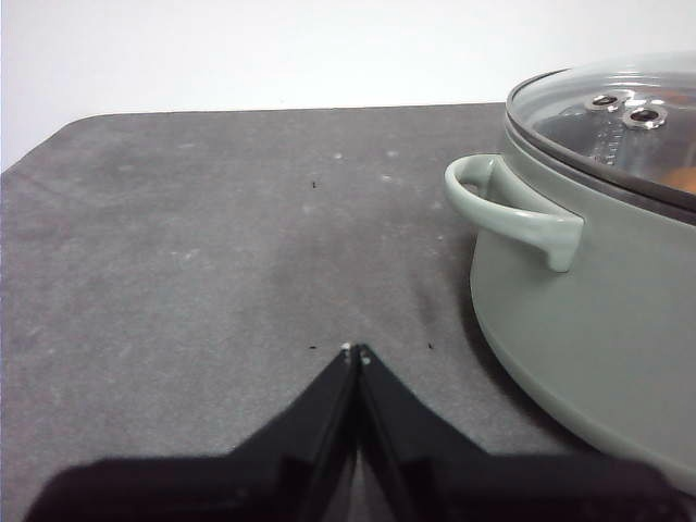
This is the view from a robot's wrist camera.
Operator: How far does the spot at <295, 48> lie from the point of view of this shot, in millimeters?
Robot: The camera is 708 mm from the spot at <295, 48>.
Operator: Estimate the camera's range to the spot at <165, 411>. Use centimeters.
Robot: 27 cm or so.
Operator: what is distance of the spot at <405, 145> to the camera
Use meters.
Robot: It's roughly 0.60 m from the lens.
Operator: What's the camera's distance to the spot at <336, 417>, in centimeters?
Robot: Roughly 9 cm.
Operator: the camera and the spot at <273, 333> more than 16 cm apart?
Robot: Yep
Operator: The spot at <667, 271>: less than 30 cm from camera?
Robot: Yep
